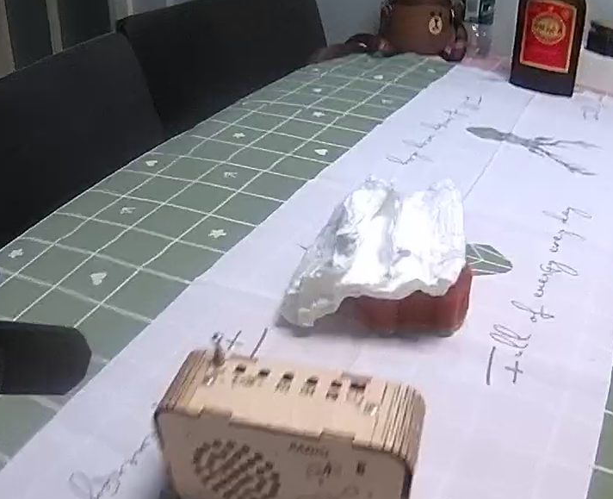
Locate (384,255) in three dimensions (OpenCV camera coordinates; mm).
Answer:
(48, 3, 403)

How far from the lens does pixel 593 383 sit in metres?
0.373

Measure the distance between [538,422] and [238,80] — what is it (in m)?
0.642

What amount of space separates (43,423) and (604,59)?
0.918 metres

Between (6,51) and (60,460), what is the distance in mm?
1806

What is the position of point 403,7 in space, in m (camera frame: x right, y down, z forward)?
(0.151, -0.404, 1.005)

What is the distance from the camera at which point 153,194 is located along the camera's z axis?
0.597 metres

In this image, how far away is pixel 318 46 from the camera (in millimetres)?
1033

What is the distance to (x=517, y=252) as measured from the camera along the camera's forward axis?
50.6cm

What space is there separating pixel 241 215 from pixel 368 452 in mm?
343

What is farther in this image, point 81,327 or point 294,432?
point 81,327

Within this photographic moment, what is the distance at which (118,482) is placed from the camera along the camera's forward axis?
31.5 centimetres

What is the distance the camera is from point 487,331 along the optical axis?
41.9 centimetres

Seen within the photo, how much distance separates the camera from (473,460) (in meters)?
0.324

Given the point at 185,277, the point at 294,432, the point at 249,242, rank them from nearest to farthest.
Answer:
the point at 294,432
the point at 185,277
the point at 249,242

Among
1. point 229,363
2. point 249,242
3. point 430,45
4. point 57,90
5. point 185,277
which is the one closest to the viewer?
point 229,363

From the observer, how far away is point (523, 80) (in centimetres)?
90.1

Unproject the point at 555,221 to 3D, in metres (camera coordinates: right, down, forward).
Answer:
(0.222, -0.031, 0.553)

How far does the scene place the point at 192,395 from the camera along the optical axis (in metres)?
0.268

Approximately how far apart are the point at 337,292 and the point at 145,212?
0.243m

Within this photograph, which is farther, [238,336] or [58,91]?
[58,91]

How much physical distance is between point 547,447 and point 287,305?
0.600 ft

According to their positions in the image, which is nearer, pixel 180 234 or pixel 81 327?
pixel 81 327
